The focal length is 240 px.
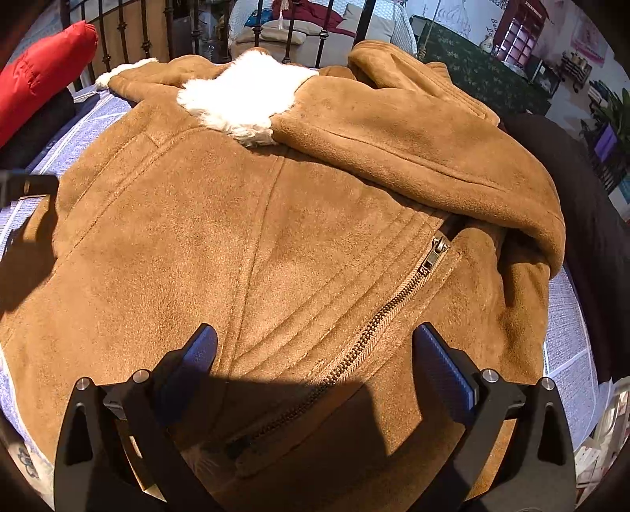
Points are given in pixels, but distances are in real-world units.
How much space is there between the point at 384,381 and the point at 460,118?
224 millimetres

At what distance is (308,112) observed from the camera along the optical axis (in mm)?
186

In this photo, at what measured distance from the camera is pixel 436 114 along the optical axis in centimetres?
17.4

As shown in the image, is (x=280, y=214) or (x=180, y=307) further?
(x=280, y=214)

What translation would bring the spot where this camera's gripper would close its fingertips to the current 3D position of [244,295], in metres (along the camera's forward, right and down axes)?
(0.001, -0.040, -0.014)

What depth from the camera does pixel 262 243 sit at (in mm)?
147

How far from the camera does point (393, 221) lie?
6.44 inches

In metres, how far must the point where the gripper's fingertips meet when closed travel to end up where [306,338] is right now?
0.011

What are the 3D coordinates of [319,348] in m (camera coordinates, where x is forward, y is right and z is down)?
(0.119, 0.003, 0.048)

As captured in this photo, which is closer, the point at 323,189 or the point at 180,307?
the point at 180,307

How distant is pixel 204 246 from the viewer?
136mm

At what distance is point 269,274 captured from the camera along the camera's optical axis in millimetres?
140

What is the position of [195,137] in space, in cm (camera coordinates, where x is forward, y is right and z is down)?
(16.2, -9.6, -9.5)

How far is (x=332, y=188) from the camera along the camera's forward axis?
0.565 ft

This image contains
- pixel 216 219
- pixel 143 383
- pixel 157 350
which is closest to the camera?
pixel 143 383

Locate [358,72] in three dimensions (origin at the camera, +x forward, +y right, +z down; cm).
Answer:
(25.7, 6.1, -25.0)

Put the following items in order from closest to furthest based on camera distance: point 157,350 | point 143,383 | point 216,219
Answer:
1. point 143,383
2. point 157,350
3. point 216,219

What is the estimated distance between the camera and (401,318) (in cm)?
12.7

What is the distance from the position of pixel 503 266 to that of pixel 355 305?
14.6 centimetres

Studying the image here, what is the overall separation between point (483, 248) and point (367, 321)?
11.2 centimetres

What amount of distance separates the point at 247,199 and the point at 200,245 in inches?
1.81

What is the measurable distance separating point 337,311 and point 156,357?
0.342 ft

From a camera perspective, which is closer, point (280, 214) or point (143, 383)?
point (143, 383)

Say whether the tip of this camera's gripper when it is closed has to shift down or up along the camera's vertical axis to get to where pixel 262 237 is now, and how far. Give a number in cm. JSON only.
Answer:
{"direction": "up", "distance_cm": 4.8}

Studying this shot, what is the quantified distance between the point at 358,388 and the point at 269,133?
185 mm

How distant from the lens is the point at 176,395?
0.216 ft

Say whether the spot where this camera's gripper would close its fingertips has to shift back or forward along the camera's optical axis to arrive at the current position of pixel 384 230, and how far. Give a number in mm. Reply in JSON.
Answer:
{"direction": "forward", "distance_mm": 30}
